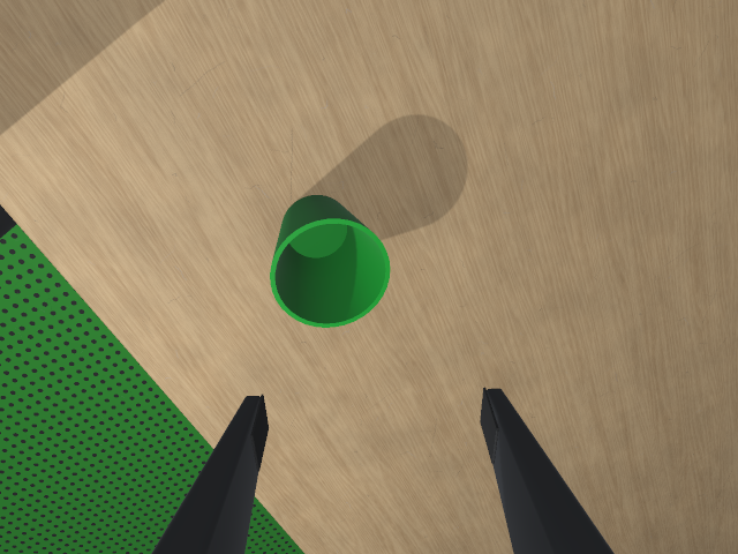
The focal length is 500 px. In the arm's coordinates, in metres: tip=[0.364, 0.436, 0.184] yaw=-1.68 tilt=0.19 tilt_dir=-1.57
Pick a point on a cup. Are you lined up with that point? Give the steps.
Cup: at (326, 264)
Going straight down, the gripper lands at: (309, 205)
Error right in the image ≈ 0.009 m
Error up in the image ≈ -0.043 m
Image right, in the arm's axes = (cos(yaw), sin(yaw)) = (cos(-1.68), sin(-1.68)) = (-0.109, -0.994)
Image up, in the arm's axes = (-sin(yaw), cos(yaw)) = (0.994, -0.109)
Move = error right × image right + error up × image up = 0.009 × (-0.109, -0.994) + (-0.043) × (0.994, -0.109) = (-0.044, -0.004) m
Target = tip + move = (0.364, 0.436) + (-0.044, -0.004) = (0.320, 0.432) m
Length of the move = √((-0.044)² + (-0.004)²) = 0.044 m
Lined up (within 0.02 m)? 0.044 ≥ 0.02, so no
